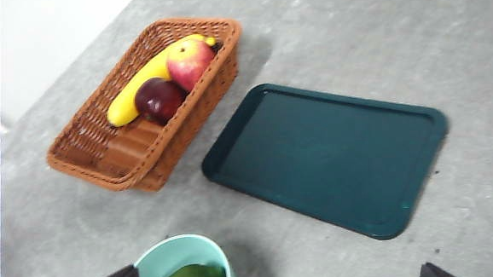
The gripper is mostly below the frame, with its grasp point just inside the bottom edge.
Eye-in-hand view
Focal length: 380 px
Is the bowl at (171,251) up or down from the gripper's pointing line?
Down.
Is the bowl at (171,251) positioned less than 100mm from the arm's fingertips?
No.
